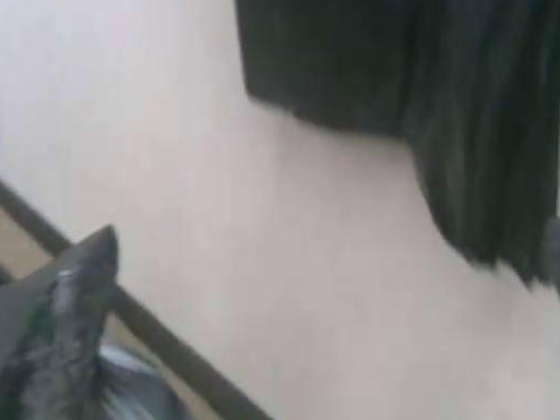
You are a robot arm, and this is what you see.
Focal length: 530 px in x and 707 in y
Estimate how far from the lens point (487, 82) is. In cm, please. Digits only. 26.5
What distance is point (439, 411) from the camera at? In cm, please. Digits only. 51.1
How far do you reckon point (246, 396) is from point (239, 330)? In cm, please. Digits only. 8.6
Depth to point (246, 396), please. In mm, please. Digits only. 733
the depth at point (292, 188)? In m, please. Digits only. 0.551
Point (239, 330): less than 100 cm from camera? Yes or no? yes
